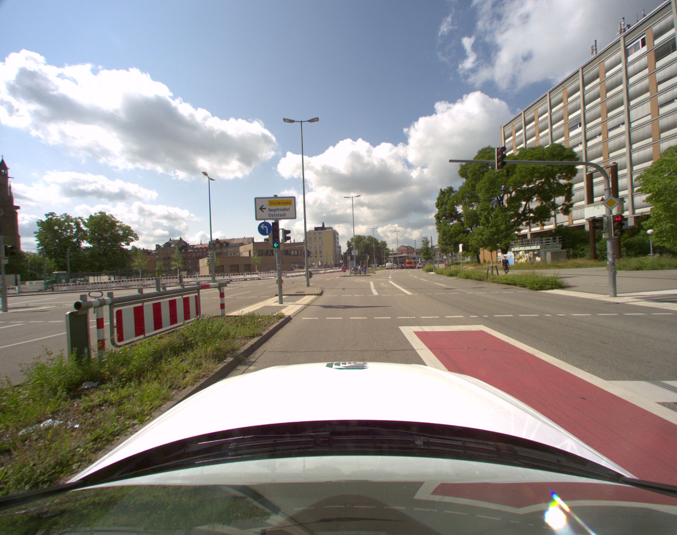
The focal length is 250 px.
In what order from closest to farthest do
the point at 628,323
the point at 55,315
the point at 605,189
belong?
the point at 628,323
the point at 55,315
the point at 605,189

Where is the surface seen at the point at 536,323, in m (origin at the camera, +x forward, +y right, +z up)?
(6.30, 4.81, -1.40)

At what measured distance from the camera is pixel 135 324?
436 cm

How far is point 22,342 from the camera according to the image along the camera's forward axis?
18.9 ft

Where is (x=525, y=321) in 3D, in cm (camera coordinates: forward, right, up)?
(650, 468, -140)

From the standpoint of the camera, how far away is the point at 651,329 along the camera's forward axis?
215 inches

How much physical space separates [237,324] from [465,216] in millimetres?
42711

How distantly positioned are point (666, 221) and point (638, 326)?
998cm

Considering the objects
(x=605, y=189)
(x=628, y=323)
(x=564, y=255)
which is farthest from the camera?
(x=605, y=189)

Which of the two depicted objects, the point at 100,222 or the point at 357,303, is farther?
the point at 100,222

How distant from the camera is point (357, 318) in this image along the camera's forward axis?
7.48 m

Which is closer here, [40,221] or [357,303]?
[357,303]

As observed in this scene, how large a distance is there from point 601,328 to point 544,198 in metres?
40.5

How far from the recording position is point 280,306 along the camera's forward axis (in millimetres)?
10024

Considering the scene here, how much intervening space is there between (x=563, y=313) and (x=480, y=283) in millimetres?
12508

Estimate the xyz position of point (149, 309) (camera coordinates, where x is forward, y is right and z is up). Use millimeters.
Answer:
(4691, -3588, -804)

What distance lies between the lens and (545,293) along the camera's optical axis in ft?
39.5

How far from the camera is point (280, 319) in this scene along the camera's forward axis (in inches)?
276

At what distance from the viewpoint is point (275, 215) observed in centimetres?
1069

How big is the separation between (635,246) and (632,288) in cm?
2666

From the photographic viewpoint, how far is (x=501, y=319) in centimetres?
681

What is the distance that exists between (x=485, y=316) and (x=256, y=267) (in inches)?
2146

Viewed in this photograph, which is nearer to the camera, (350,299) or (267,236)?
(267,236)
